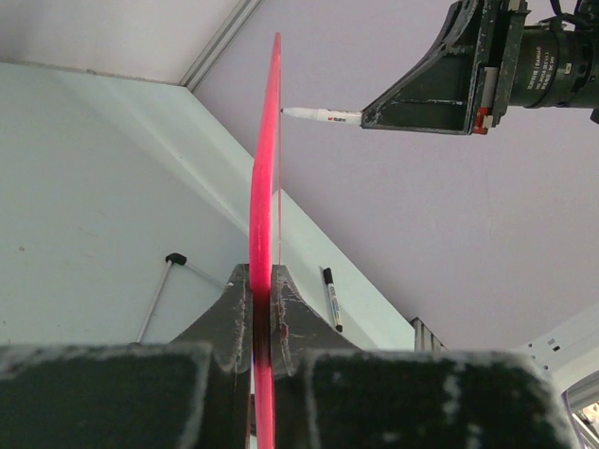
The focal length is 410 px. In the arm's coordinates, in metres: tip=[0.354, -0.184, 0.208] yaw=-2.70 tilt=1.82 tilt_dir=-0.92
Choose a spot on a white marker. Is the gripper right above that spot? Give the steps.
White marker: pixel (338, 115)
Where the gripper would land: below the picture
Error right in the picture ≈ 0.051 m
Error up in the picture ≈ 0.220 m
Picture right, in the arm's axes = (cos(yaw), sin(yaw)) = (cos(-2.70), sin(-2.70)) = (-0.904, -0.427)
Picture up, in the arm's axes = (-sin(yaw), cos(yaw)) = (0.427, -0.904)
Move = error right * picture right + error up * picture up = 0.051 * (-0.904, -0.427) + 0.220 * (0.427, -0.904) = (0.048, -0.221) m
Target = tip + move = (0.354, -0.184) + (0.048, -0.221) = (0.402, -0.405) m
Distance to move = sqrt(0.048^2 + (-0.221)^2) = 0.226 m
Lined up (within 0.02 m)? 0.226 >= 0.02, so no
